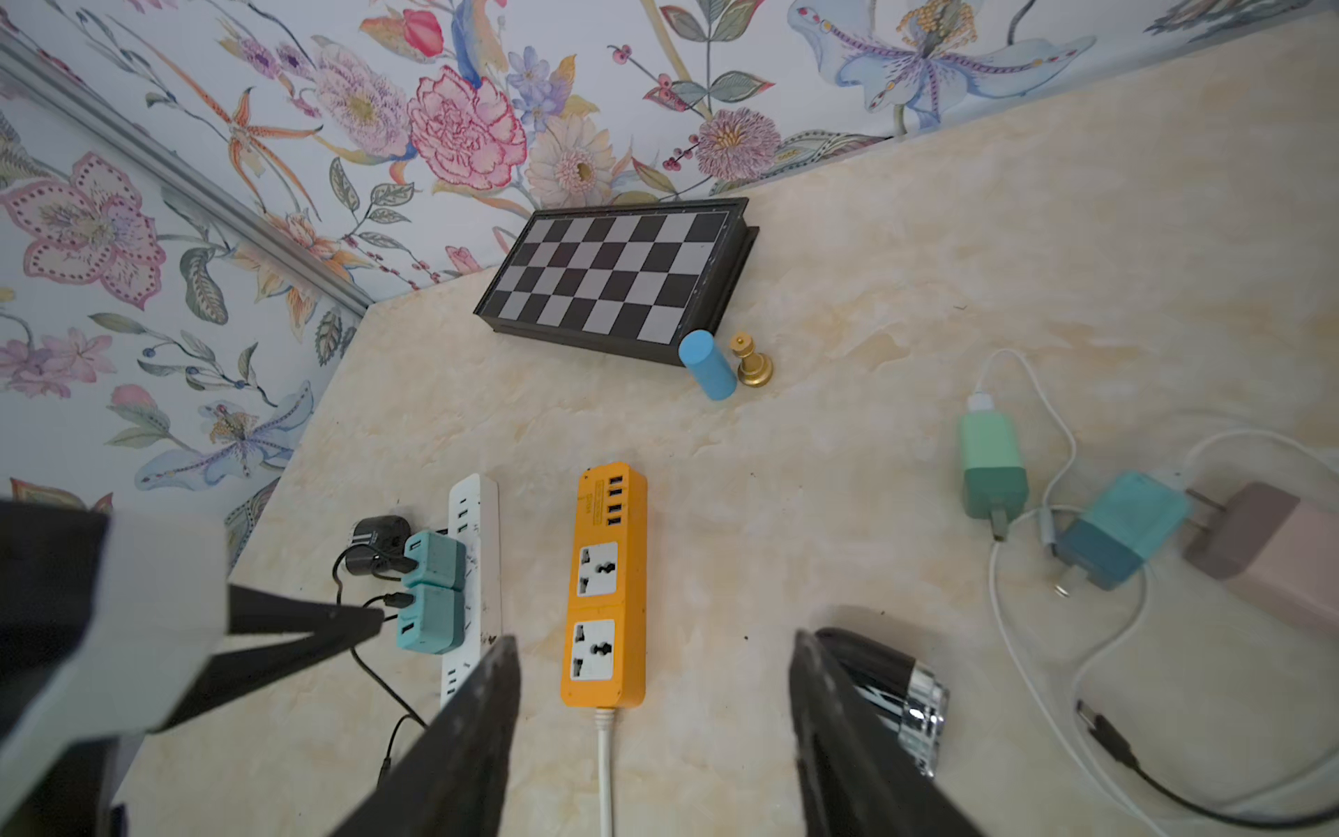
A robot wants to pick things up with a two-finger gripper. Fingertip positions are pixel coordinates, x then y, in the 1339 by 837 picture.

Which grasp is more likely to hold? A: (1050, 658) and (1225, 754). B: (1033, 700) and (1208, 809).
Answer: B

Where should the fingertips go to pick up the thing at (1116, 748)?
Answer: [[1082, 771], [1145, 729]]

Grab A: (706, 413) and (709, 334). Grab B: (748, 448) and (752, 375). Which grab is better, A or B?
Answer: A

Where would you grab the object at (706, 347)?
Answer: [[685, 380], [772, 354]]

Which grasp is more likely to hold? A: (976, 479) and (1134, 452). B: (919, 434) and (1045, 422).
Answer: B

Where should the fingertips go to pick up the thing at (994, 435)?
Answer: [[939, 475], [1037, 467]]

